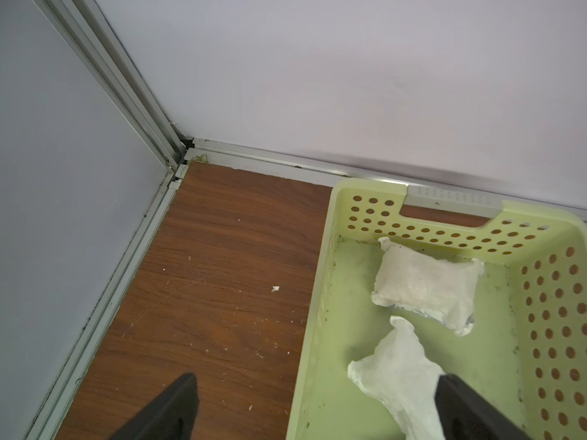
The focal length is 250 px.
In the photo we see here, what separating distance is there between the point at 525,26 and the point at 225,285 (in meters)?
0.335

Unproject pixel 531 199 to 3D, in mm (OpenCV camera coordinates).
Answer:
(298, -25, 286)

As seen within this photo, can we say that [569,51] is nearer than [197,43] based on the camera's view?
Yes

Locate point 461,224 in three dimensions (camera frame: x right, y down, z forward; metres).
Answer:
(0.183, 0.005, 0.254)

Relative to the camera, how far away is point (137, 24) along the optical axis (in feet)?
0.927

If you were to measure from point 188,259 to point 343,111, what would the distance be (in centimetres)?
23.9

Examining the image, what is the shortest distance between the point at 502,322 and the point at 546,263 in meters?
0.068

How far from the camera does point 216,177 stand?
35.3 cm

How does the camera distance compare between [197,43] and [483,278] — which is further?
[197,43]

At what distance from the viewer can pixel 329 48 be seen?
0.237 m

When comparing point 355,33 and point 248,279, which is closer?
point 355,33

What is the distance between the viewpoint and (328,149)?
12.97 inches

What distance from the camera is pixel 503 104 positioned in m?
0.221

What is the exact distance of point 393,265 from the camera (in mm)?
233

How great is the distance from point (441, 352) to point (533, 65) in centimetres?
24.8

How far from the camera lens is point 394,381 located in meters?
0.185

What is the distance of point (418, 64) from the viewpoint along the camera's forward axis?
0.221 metres
